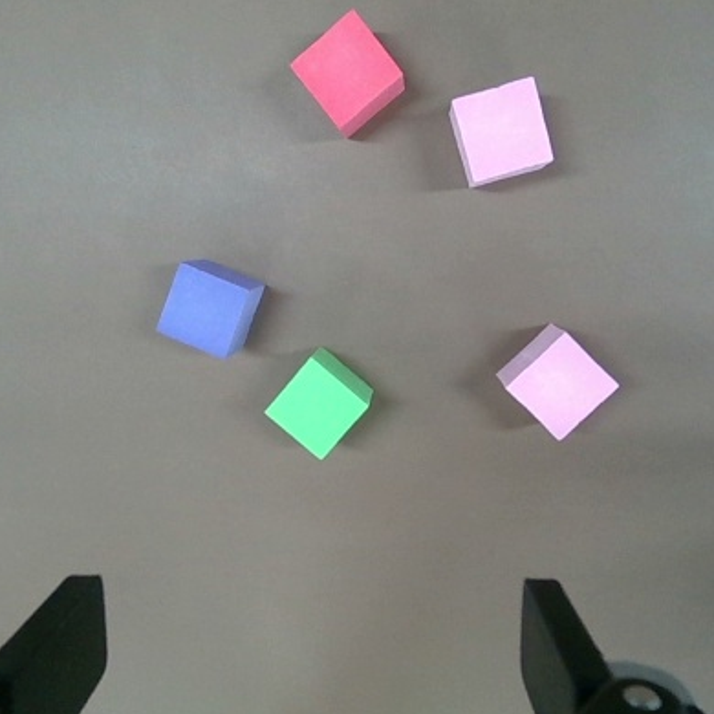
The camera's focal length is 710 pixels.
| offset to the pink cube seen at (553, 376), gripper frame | 16.0 cm to the right; 1.0 cm up; 38.1 cm forward |
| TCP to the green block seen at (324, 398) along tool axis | 39.6 cm |
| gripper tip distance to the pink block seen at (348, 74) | 44.4 cm |
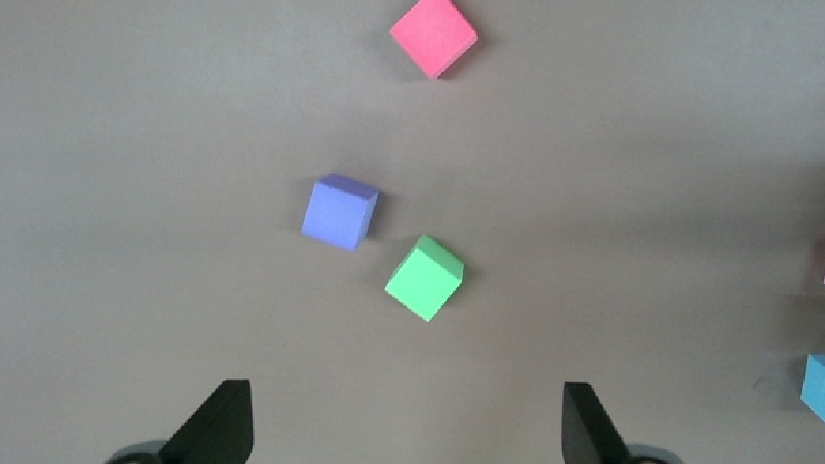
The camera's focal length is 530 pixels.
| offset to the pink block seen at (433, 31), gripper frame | 0.4 cm to the right; 20.6 cm up; 36.0 cm forward |
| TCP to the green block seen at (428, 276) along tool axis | 39.4 cm |
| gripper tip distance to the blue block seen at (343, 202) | 40.4 cm |
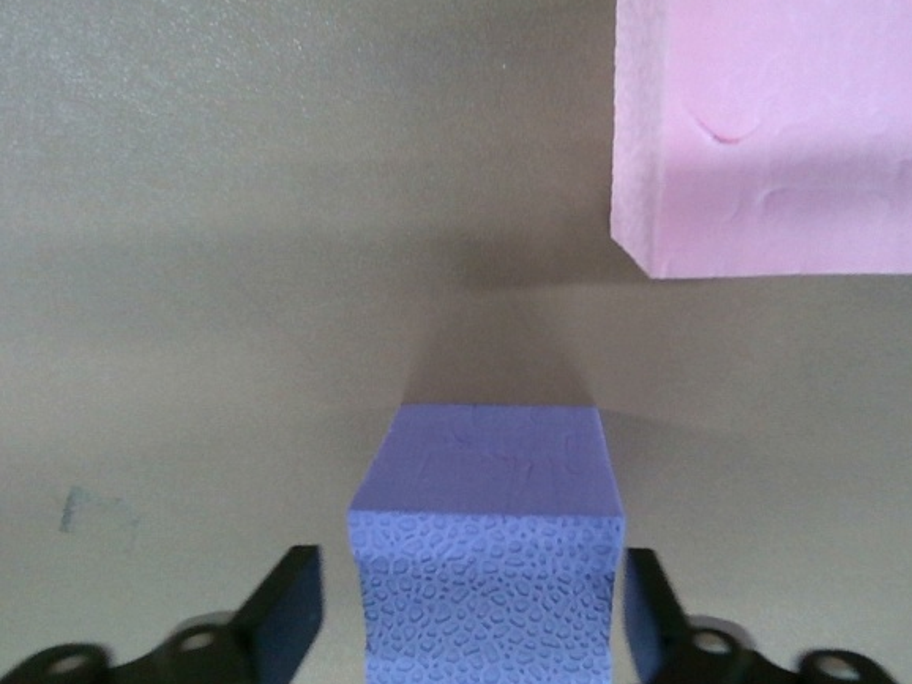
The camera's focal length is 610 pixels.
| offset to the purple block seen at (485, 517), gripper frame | 0.5 cm to the right; 3.1 cm up; 3.0 cm back |
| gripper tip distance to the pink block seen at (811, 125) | 13.4 cm |
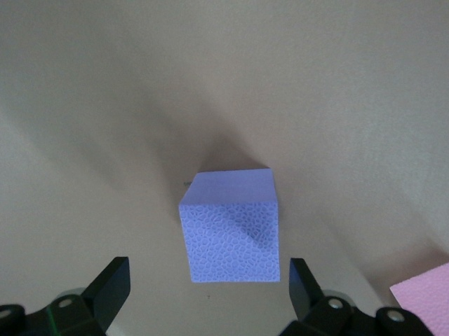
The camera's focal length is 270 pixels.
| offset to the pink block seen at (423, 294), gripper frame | 17.1 cm to the right; 4.4 cm down; 5.3 cm forward |
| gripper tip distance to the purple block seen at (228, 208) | 4.2 cm |
